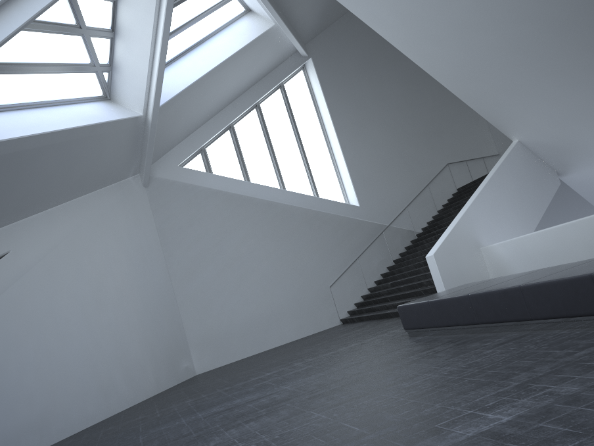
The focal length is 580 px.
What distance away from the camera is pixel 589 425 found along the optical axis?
344 cm

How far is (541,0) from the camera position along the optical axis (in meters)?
10.7

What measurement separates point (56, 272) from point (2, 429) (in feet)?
11.4

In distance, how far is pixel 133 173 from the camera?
1639 centimetres

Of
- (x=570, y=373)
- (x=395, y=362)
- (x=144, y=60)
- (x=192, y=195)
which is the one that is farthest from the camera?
(x=192, y=195)

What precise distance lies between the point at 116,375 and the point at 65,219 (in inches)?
144

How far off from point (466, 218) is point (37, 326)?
974cm

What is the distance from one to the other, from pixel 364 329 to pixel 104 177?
7590 millimetres

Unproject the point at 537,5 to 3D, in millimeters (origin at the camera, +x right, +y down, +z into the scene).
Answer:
(4462, -4037, 10921)

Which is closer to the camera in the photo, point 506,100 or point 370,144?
point 506,100

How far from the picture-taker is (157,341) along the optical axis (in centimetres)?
1483

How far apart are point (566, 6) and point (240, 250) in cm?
1100

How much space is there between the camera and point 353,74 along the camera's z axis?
22.6 meters

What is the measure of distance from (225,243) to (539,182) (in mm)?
9402

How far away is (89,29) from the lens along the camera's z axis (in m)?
12.9

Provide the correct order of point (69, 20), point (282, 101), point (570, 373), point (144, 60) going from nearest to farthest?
point (570, 373) → point (69, 20) → point (144, 60) → point (282, 101)

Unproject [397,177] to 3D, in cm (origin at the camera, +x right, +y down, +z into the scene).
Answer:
(382, -172, 2230)

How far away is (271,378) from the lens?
33.8 ft

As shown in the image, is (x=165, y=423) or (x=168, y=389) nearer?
(x=165, y=423)

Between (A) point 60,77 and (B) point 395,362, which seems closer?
(B) point 395,362

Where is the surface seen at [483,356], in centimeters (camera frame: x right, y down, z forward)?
(205, 147, 646)

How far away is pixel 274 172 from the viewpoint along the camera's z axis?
2016 cm

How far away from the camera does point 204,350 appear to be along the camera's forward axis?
16558 millimetres
